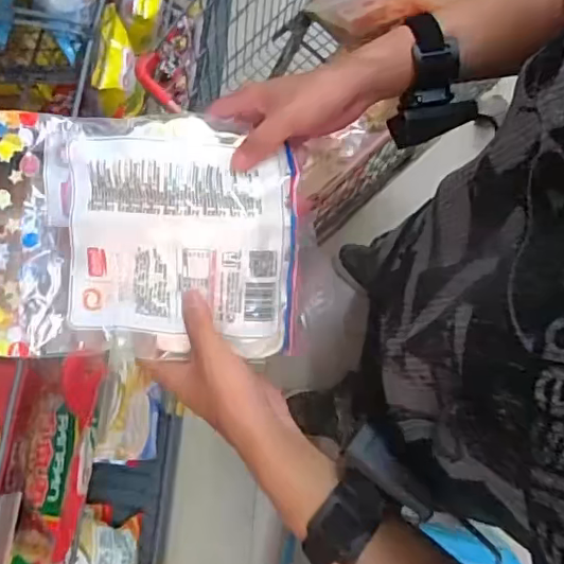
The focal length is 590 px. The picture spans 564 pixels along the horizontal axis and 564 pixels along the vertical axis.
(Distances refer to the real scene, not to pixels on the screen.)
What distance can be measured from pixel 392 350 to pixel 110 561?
37.37 inches

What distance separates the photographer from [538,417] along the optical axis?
24.8cm

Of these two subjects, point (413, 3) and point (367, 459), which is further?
point (413, 3)

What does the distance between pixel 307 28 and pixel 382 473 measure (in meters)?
1.025

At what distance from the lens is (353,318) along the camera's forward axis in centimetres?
140.3

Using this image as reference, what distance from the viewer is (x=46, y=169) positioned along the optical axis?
0.465 m

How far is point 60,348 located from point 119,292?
0.212 ft

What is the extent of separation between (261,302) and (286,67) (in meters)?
0.863

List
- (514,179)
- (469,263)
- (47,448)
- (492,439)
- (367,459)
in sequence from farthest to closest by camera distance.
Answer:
(47,448) > (367,459) > (469,263) > (514,179) > (492,439)

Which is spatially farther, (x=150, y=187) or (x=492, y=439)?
(x=150, y=187)

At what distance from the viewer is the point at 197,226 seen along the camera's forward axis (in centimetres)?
45.3

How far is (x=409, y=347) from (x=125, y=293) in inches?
8.80

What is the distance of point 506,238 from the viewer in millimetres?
311

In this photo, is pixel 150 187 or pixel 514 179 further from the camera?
pixel 150 187

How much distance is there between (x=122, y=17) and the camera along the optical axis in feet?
3.023

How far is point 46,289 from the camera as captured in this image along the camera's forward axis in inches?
18.63

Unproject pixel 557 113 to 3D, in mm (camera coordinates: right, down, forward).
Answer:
(130, -82, 282)

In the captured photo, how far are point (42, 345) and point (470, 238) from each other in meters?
0.327

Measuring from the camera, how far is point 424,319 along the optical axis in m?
0.378

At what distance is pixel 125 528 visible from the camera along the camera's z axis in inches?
47.56

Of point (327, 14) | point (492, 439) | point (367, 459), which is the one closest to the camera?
point (492, 439)

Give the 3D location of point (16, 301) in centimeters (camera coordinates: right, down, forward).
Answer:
(-21.1, 1.2, 46.2)

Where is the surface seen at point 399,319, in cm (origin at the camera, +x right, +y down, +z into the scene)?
(8.0, 2.1, 43.1)
